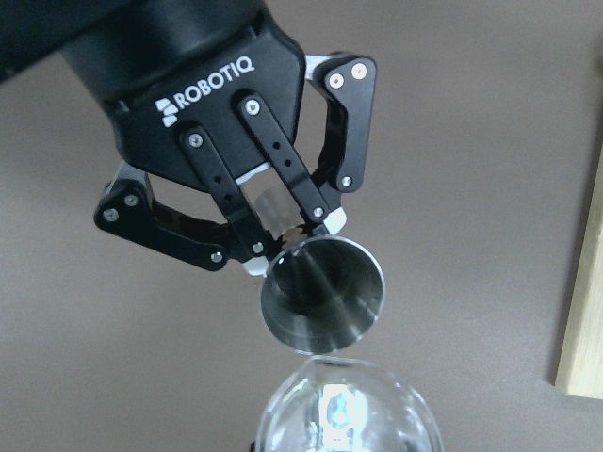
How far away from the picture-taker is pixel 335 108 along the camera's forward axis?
0.620 ft

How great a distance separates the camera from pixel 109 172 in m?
0.353

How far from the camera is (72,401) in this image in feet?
1.179

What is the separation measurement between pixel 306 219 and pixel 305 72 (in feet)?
0.221

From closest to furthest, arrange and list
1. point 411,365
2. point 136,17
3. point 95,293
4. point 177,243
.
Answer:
1. point 136,17
2. point 177,243
3. point 95,293
4. point 411,365

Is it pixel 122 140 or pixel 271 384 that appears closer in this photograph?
pixel 122 140

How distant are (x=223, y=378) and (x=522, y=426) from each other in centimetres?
27.4

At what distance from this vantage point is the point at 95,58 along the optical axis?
0.140 meters

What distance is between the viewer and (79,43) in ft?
0.451

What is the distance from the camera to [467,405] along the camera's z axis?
39.1 centimetres

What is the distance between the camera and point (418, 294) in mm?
381

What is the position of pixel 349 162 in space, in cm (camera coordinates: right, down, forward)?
(2.0, -2.7, 19.1)

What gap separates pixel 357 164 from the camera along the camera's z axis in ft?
0.633

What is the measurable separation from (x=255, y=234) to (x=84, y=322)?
0.787ft

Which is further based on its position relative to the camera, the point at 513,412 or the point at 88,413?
the point at 513,412

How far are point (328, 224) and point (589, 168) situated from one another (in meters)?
0.309

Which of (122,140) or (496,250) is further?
(496,250)

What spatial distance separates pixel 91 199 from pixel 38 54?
29.3 centimetres

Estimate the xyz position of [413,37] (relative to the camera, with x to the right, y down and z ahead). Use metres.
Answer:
(0.094, -0.159, 0.369)

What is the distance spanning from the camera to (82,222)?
1.157ft

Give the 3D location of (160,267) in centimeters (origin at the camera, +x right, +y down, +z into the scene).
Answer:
(-11.7, 3.6, 36.0)

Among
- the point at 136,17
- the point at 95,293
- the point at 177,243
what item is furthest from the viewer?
the point at 95,293

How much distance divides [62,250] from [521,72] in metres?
0.415
